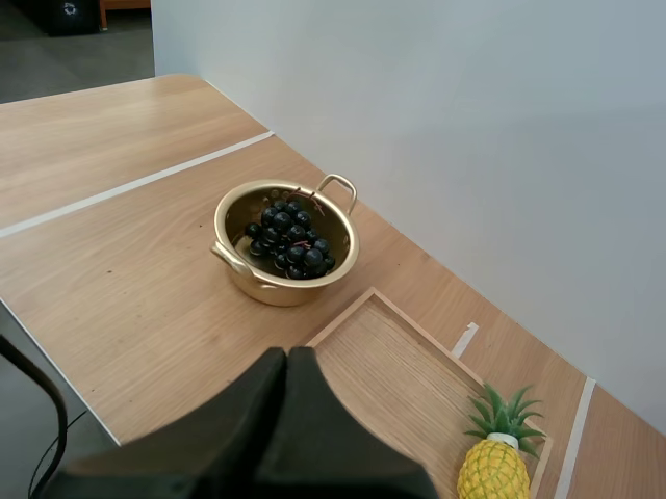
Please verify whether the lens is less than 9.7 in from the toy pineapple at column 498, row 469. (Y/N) N
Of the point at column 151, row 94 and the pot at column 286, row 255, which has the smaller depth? It's the pot at column 286, row 255.
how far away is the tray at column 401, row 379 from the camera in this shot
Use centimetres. The camera is 44.3 cm from the tray at column 401, row 379.
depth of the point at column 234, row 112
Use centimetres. Roughly 70.5 cm from the viewpoint.
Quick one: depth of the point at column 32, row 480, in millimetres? Around 863 mm.
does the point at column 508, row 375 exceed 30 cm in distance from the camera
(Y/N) Y
